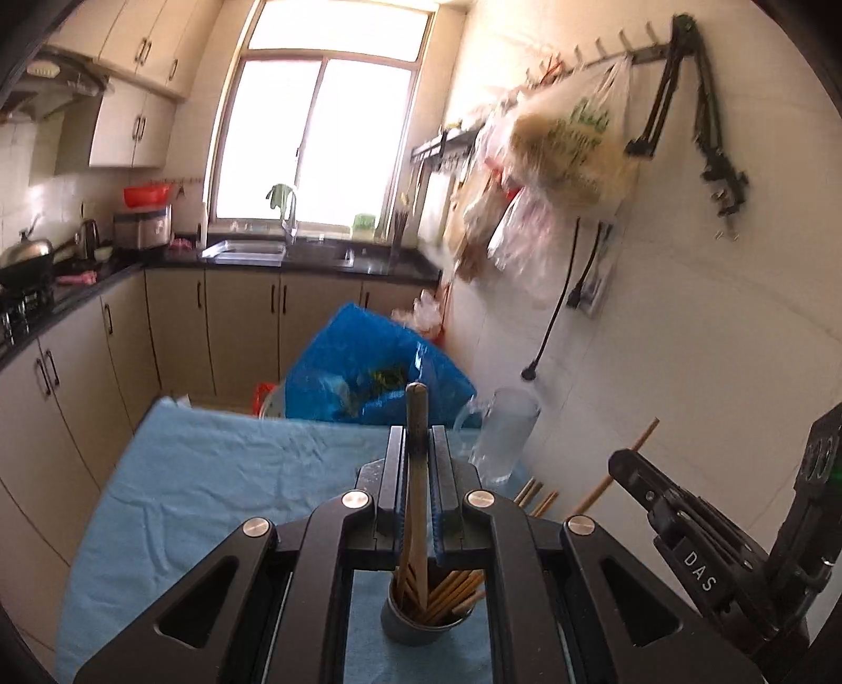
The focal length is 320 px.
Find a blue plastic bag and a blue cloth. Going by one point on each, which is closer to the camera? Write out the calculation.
Blue plastic bag: at (334, 383), depth ≈ 77.1 cm
Blue cloth: at (194, 473), depth ≈ 37.4 cm
Depths: 37.4 < 77.1
Closer to the camera: blue cloth
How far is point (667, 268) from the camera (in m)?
0.383
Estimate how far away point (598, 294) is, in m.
0.532
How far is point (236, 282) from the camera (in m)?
1.239
